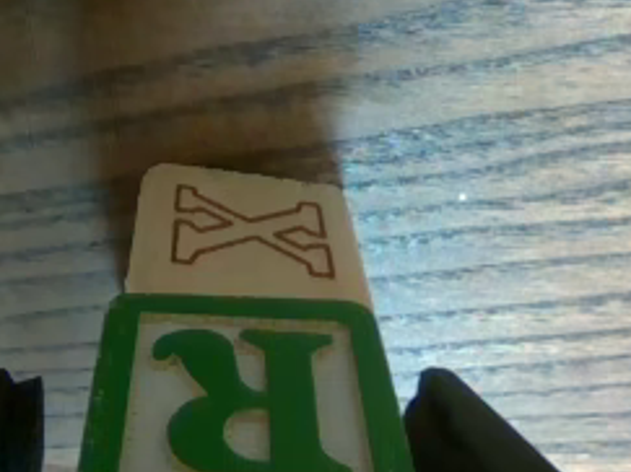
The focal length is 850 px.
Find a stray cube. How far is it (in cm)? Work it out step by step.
Position in the image: (240, 234)
Endpoints: (136, 227), (354, 239)
Size in the image = sqrt((354 - 136)^2 + (239 - 227)^2) = 218 px
True size ≈ 2.8 cm
Depth = focal length * true size / size in the image = 850 * 2.8 / 218 = 10.9 cm
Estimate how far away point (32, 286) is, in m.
0.134
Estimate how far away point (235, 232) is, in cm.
10.8
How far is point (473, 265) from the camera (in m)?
0.130
